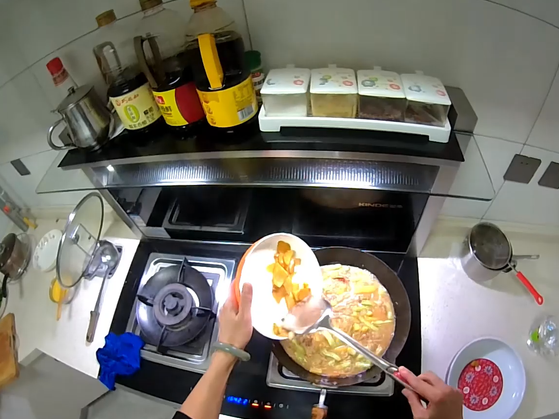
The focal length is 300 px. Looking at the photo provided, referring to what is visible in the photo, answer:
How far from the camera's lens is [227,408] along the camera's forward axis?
0.623 m

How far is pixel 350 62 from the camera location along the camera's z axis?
461mm

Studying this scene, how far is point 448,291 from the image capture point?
702 mm

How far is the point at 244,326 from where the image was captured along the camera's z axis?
1.501 feet

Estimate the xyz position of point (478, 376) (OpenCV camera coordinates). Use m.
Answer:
(0.498, 0.406, 0.541)

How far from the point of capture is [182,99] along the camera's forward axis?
1.525 feet

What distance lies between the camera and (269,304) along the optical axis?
0.545 m

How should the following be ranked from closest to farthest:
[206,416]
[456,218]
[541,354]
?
[206,416] < [541,354] < [456,218]

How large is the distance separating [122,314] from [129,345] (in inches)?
5.05

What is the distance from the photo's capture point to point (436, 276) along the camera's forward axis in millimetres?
736

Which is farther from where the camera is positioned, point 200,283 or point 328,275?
point 200,283

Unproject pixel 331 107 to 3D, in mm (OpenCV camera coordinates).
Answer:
(76, -155, 431)

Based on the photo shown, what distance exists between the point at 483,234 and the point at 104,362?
3.685 feet

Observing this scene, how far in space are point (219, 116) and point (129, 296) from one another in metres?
0.690

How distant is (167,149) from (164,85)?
0.140 m

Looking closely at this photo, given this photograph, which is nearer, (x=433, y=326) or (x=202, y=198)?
(x=433, y=326)

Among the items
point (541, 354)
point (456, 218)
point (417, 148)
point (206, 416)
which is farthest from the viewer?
point (456, 218)

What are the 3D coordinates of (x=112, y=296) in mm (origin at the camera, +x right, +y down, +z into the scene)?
(-545, 265, 834)

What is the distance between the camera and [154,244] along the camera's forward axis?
3.142ft

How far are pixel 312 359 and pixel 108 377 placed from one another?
0.590 meters

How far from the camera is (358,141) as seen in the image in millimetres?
468

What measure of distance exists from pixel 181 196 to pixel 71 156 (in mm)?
479

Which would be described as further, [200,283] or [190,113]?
[200,283]
